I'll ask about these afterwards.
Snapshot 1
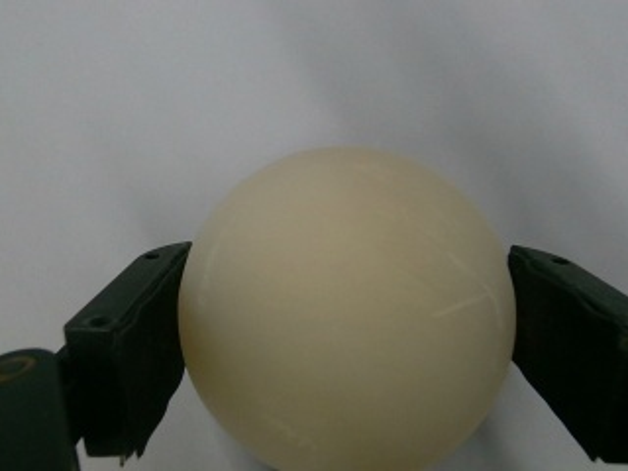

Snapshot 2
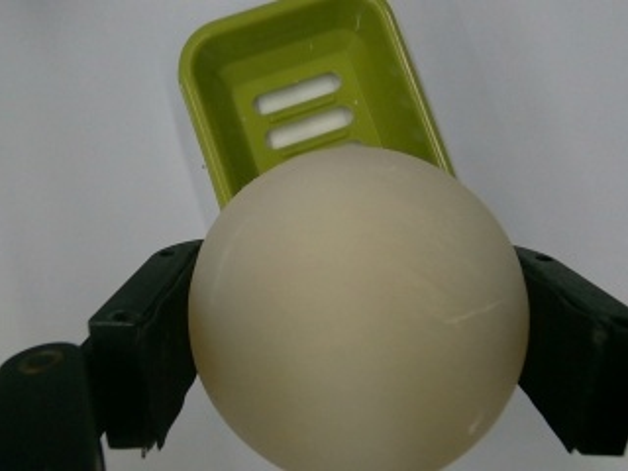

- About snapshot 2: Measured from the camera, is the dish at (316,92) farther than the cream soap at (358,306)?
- yes
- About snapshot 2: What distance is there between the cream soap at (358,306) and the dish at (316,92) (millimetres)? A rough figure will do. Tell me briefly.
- 155 mm
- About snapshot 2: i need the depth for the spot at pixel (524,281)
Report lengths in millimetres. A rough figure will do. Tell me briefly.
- Maybe 85 mm.
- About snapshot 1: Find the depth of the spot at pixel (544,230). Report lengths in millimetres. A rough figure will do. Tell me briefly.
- Roughly 116 mm.
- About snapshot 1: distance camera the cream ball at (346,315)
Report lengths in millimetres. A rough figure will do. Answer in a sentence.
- The cream ball at (346,315) sits about 72 mm away.
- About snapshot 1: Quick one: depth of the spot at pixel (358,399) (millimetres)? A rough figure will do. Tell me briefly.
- Around 71 mm.
